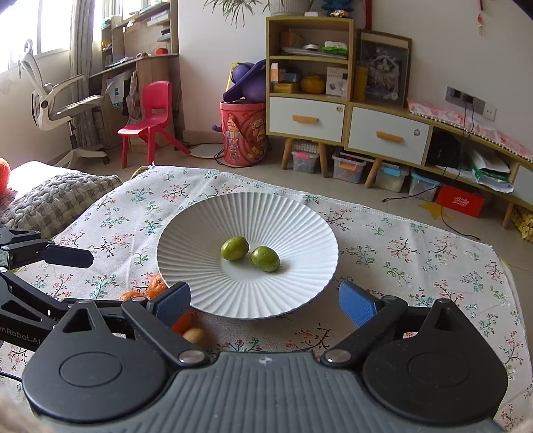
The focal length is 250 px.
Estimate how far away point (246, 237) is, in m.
0.332
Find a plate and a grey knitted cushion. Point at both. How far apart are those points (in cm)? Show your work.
Plate: at (206, 219), depth ≈ 32.9 cm
Grey knitted cushion: at (56, 197), depth ≈ 36.6 cm
Difference in the image plane ≈ 34.3 cm
Depth difference = 36.6 - 32.9 = 3.7 cm
Distance = √(difference in the image plane² + depth difference²) = √(34.3² + 3.7²) = 34.5 cm
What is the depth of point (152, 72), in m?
1.310
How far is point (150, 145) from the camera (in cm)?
119.9
